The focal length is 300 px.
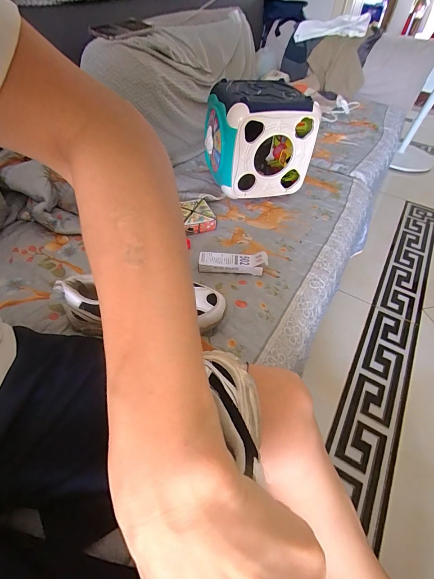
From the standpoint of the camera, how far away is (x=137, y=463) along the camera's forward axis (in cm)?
12.4

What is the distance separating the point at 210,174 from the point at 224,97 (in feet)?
0.602

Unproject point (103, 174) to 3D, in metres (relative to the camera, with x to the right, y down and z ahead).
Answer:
(-0.064, -0.065, 0.169)

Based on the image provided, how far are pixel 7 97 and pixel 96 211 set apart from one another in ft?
0.240

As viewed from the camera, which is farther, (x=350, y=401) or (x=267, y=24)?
(x=267, y=24)

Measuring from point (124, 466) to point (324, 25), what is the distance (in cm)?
138.7

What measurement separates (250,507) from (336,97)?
4.528 feet

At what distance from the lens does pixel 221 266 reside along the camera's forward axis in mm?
547

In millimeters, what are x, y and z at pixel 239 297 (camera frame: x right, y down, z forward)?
(39, 14, 518)

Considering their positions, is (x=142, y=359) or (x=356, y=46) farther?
(x=356, y=46)

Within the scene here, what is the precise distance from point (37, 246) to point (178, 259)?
53.2cm

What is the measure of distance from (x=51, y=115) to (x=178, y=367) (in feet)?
0.505

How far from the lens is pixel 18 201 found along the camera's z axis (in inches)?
23.86

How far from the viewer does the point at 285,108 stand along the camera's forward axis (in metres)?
0.590

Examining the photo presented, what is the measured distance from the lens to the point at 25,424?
31.5cm

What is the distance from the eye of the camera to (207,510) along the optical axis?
12.3 centimetres

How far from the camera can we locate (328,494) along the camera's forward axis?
34.1 centimetres

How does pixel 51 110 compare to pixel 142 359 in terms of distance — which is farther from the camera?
pixel 51 110

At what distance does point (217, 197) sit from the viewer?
738mm

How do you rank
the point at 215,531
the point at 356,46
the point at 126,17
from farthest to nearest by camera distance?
the point at 356,46, the point at 126,17, the point at 215,531

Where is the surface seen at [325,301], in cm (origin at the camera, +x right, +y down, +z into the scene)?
(19.9, 2.2, 55.1)

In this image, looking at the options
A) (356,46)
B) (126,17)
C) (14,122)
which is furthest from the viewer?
(356,46)

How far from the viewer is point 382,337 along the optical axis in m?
0.890
